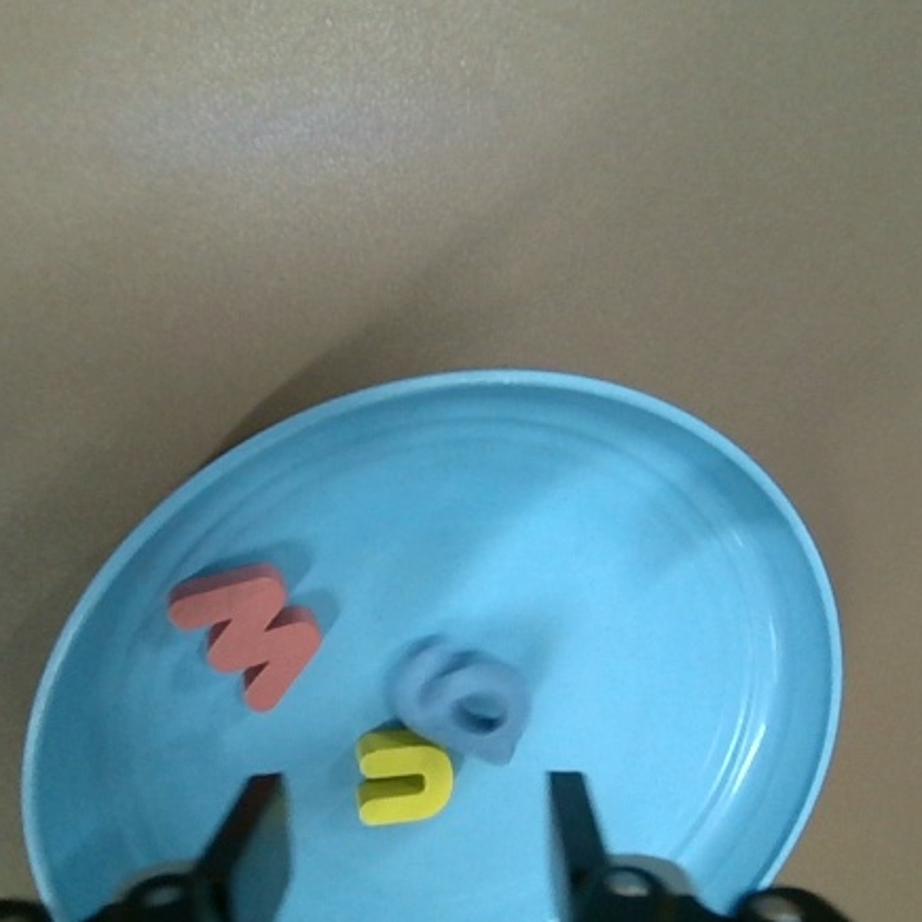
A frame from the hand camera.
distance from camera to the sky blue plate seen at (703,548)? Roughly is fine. approx. 21 cm
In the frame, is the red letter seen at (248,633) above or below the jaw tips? above
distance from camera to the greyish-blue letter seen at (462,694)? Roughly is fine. approx. 21 cm
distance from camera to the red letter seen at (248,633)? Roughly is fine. approx. 18 cm
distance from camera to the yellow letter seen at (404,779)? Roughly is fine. approx. 21 cm
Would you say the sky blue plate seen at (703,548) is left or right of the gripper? right
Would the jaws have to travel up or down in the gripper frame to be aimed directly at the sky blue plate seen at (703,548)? up
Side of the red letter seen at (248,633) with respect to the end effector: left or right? left
